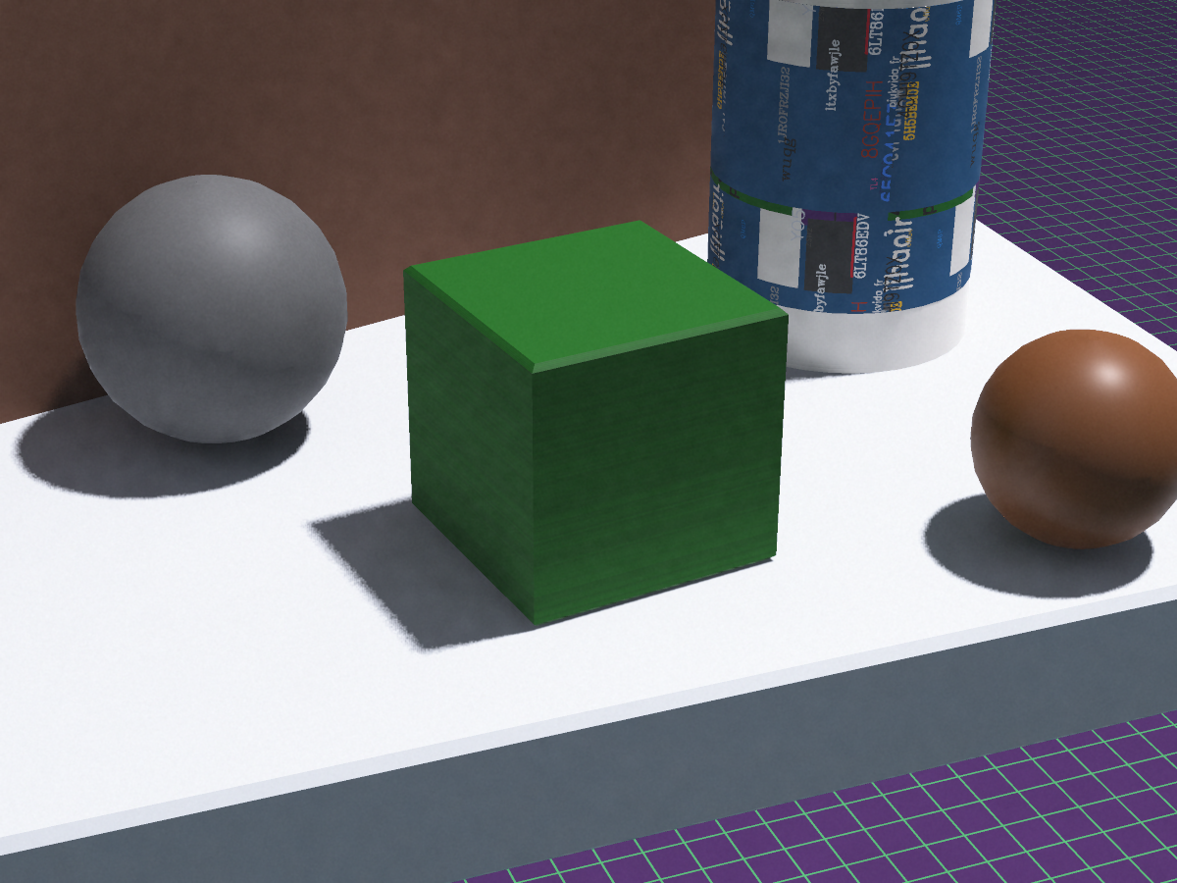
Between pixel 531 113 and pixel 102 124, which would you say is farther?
pixel 531 113

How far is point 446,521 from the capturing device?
415 mm

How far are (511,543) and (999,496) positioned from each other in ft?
0.312

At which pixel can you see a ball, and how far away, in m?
(211, 309), 0.421 m

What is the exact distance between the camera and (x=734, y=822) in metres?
1.758

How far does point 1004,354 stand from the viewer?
0.498 metres

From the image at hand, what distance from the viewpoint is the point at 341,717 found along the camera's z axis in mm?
363

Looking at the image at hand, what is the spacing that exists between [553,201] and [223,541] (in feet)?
0.503

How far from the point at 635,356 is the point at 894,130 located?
0.388ft

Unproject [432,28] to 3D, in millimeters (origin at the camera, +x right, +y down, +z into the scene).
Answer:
(-36, -96, 491)

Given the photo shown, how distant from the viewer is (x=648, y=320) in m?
0.383

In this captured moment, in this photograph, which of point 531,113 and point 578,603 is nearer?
point 578,603

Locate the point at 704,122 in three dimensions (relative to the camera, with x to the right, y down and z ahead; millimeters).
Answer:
(30, -83, 552)

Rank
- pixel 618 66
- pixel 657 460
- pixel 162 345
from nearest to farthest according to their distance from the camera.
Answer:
pixel 657 460 → pixel 162 345 → pixel 618 66

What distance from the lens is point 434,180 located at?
1.666ft

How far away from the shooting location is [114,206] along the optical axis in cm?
46.0

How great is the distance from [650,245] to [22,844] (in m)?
0.166

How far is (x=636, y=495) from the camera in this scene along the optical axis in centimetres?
38.8
